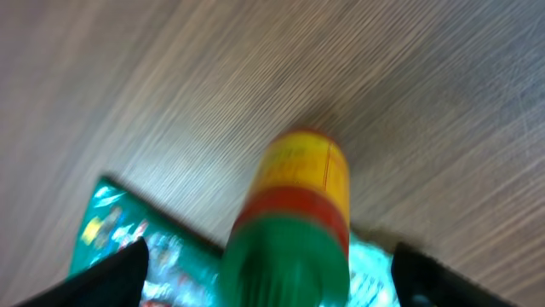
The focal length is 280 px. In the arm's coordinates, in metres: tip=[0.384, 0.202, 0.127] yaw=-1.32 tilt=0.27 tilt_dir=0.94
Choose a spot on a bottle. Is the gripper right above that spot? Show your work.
Bottle: pixel (284, 261)
Where the gripper would land: (269, 254)
Offset right in the picture ≈ 0.005 m
Offset up in the picture ≈ 0.001 m
Picture right, in the arm's axes = (cos(yaw), sin(yaw)) = (cos(-1.32), sin(-1.32)) = (0.248, -0.969)
Picture up, in the arm's axes = (-sin(yaw), cos(yaw)) = (0.969, 0.248)
Move = offset right × picture right + offset up × picture up = 0.005 × (0.248, -0.969) + 0.001 × (0.969, 0.248) = (0.002, -0.005) m
Target = tip + move = (0.384, 0.202) + (0.002, -0.005) = (0.386, 0.197) m
Distance to move = √(0.002² + (-0.005)²) = 0.005 m
Lined up (within 0.02 m)? 0.005 < 0.02, so yes
